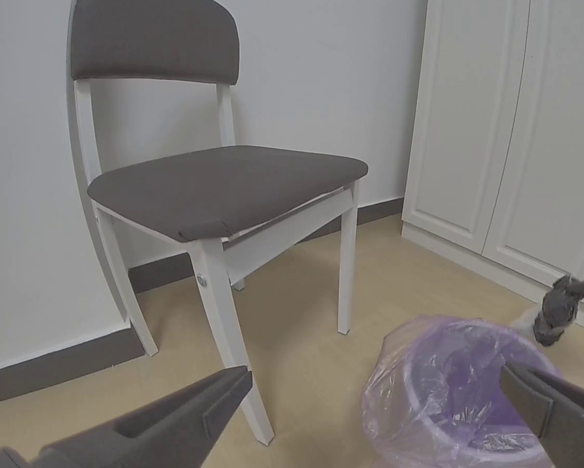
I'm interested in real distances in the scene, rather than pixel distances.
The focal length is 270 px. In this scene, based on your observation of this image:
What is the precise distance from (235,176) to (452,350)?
15.33 inches

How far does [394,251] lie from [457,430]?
88.3 cm

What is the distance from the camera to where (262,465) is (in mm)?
390

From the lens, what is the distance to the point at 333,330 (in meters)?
0.68

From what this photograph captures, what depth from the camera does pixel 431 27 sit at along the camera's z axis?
75.1 centimetres

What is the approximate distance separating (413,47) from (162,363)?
151.5 centimetres

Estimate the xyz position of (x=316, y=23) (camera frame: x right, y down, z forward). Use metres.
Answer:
(0.043, -0.732, 0.808)

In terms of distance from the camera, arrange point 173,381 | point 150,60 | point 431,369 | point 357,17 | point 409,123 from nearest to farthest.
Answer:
point 431,369 < point 150,60 < point 173,381 < point 357,17 < point 409,123

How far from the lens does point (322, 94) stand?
36.87 inches

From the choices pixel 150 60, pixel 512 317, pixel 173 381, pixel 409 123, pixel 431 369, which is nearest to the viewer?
pixel 431 369

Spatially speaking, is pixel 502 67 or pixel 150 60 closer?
pixel 150 60

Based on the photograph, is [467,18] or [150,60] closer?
[150,60]

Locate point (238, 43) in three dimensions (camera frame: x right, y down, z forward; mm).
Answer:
(-156, -462, 600)

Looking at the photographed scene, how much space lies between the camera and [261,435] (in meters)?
0.41

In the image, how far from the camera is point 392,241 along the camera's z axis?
1.12m

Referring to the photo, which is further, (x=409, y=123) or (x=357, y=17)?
(x=409, y=123)

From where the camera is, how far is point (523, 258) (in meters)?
0.66

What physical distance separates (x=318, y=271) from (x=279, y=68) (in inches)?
27.56

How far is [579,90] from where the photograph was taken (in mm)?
401

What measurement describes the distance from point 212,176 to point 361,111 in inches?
35.20

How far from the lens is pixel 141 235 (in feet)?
2.69

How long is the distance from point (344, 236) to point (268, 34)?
70.0 cm

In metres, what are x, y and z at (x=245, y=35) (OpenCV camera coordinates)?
(-0.175, -0.596, 0.735)
